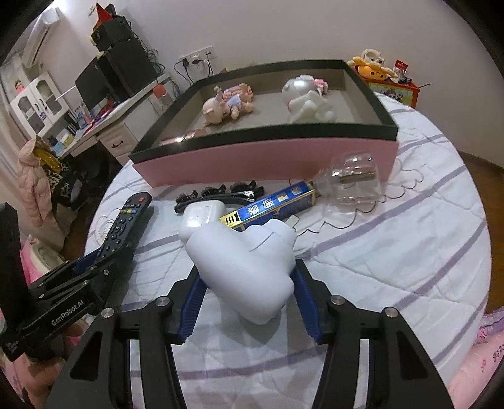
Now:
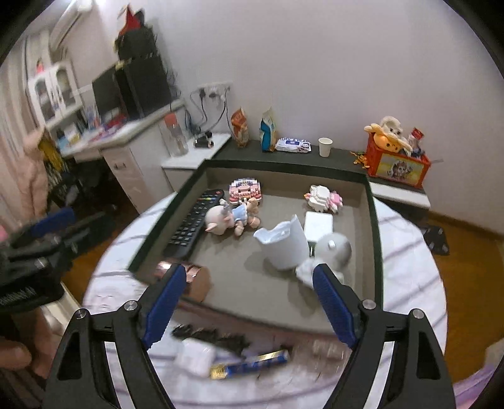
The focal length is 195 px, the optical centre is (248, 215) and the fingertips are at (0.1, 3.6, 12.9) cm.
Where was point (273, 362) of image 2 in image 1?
[294, 204]
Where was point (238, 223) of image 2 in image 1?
[233, 108]
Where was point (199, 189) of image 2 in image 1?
[195, 106]
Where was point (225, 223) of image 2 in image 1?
[220, 107]
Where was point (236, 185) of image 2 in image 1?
[228, 90]
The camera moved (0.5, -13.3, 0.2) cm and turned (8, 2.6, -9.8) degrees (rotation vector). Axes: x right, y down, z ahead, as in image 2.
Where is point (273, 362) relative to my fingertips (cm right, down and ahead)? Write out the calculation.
Same point in image 1: (294, 204)
Lens distortion: too large to triangulate
Depth by eye: about 14.9 cm
Right of the camera: about 2.4 cm
Down from the camera: about 14.3 cm
From the fingertips = (right, down, depth) - fingertips = (2.4, 14.3, 14.9) - (0.1, 3.6, 12.9) = (2.3, 10.7, 2.0) cm
Would closing now pinch that exact spot? no
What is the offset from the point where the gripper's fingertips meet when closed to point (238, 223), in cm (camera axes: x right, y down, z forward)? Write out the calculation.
Same point in image 1: (233, 108)
Lens distortion: too large to triangulate
Depth by eye: about 26.9 cm
Right of the camera = (x - centre x) * depth / focal length = (238 - 248) * 26.9 / 195 = -1.4 cm
Down from the camera = (y - centre y) * depth / focal length = (223 - 215) * 26.9 / 195 = 1.1 cm
From the fingertips = (right, down, depth) - fingertips = (-1.4, 1.1, 26.9) - (0.1, 3.6, 12.9) = (-1.5, -2.5, 14.0) cm
Would closing now pinch that exact spot? no
